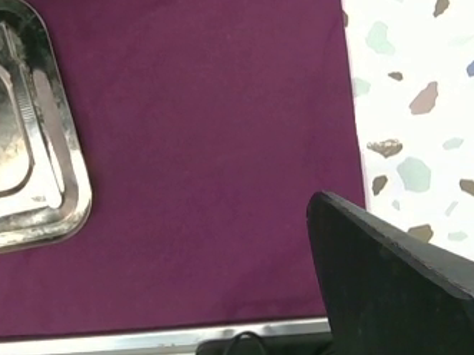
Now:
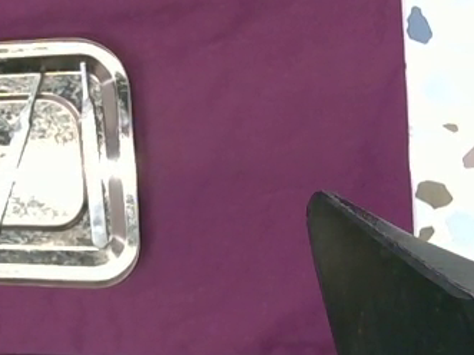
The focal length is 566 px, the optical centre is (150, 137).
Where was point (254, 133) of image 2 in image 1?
[203, 97]
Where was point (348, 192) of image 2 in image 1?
[300, 148]
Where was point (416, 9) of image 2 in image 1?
out of view
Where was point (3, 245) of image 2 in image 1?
out of view
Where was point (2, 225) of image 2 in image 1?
out of view
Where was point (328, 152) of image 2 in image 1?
[278, 110]
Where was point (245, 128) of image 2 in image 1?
[194, 92]
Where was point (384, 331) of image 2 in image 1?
on the gripper
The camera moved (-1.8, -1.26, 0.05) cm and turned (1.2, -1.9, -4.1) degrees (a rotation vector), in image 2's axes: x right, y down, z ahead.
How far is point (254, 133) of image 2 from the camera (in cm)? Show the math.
Match in image 1: (203, 97)
Lens distortion: small
Without the rotation = (203, 97) rotated by (-1.2, 1.9, 4.1) degrees = (224, 113)
Disparity in x = 224 - 254 = -30 px
Pixels from centre = 224 - 150 = 74 px
Depth = (focal length * move right - pixels from centre * move ahead) / disparity = (566 * (-1.8) - 74 * 0.05) / (-30) = (-1018.8 - 3.7) / (-30) = -1022.5 / (-30) = 34.1 cm
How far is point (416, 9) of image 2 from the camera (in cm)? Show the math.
Match in image 1: out of view, so can't triangulate
Estimated depth ~ 31.9 cm
